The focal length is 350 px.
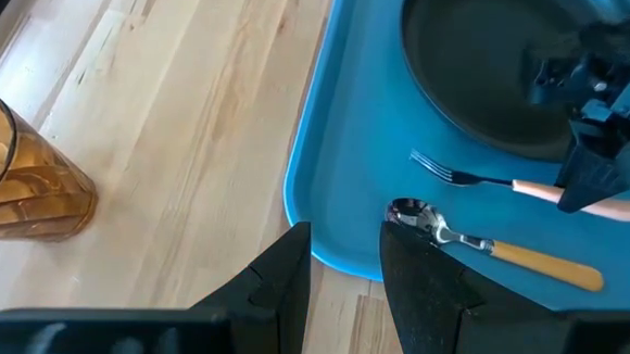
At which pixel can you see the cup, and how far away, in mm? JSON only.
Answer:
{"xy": [16, 180], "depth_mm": 203}

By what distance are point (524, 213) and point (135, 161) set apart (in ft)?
1.170

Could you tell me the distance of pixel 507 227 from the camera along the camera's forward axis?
313 mm

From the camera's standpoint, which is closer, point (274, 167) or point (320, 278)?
point (320, 278)

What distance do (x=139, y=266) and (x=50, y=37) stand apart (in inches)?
10.13

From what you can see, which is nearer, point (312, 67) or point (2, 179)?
point (2, 179)

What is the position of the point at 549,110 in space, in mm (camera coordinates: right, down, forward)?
(236, -67, 350)

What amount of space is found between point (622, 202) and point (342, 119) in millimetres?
244

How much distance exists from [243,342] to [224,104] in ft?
1.061

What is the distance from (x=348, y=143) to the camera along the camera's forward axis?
1.087 ft

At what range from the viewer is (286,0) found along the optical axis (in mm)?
388

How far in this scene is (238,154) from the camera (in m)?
0.324

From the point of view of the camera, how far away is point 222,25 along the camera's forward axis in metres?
0.372

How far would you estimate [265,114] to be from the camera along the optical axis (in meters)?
0.340

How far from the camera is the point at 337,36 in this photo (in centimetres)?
35.5

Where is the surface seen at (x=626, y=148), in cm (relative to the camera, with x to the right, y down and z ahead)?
(17.5, -1.6, 19.5)

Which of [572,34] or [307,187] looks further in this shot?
[307,187]

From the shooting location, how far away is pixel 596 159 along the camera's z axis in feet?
0.775

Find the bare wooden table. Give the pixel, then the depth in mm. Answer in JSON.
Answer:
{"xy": [185, 109], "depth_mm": 337}
